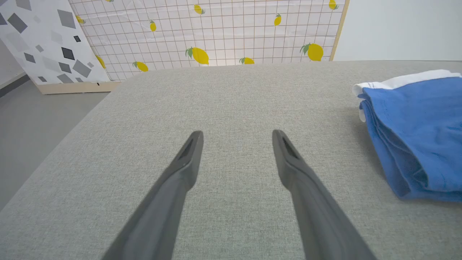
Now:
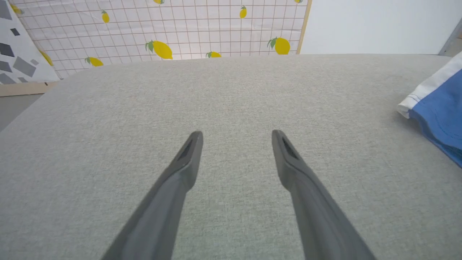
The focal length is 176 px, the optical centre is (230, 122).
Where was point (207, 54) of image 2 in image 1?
[240, 59]
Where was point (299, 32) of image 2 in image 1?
[333, 38]
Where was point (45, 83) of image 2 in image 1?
[97, 84]
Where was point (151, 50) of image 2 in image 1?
[190, 55]
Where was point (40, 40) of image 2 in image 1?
[97, 46]
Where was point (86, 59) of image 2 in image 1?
[133, 63]
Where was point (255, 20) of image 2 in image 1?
[288, 27]
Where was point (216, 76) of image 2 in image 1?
[258, 80]
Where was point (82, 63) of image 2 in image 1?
[130, 66]
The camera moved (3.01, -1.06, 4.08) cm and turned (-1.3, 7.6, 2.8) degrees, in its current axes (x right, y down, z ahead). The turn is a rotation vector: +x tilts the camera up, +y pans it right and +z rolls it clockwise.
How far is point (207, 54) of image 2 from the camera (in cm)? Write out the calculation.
In image 1: (240, 59)
Lens distortion: small
Corrected for the turn = (240, 59) rotated by (1.3, -7.6, -2.8) degrees = (213, 54)
Disparity in x = 213 - 207 = 6 px, too small to triangulate
Estimated depth ≈ 86.4 cm
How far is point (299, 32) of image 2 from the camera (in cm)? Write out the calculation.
In image 1: (333, 38)
Lens distortion: small
Corrected for the turn = (333, 38) rotated by (1.3, -7.6, -2.8) degrees = (301, 34)
Disparity in x = 301 - 299 = 2 px, too small to triangulate
Estimated depth ≈ 83.5 cm
